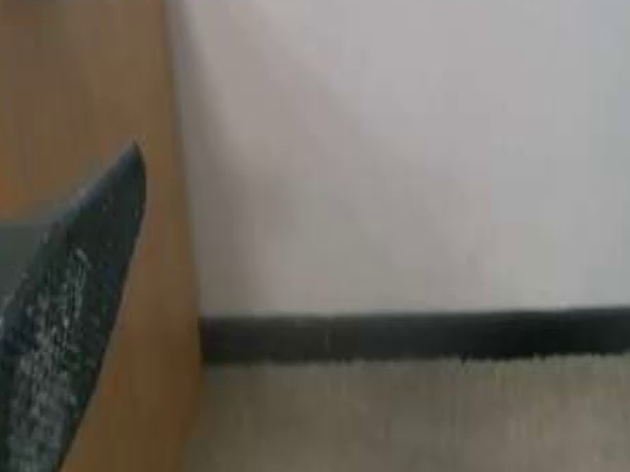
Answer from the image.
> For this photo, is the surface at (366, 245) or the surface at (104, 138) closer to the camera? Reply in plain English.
That's the surface at (104, 138).
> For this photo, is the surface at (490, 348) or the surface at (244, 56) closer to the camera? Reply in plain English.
That's the surface at (244, 56).
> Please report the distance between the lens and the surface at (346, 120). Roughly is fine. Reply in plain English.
The camera is 725 mm from the surface at (346, 120).
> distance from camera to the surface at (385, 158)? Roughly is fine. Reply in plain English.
Roughly 742 mm.
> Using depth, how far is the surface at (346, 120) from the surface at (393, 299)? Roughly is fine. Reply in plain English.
Roughly 191 mm.
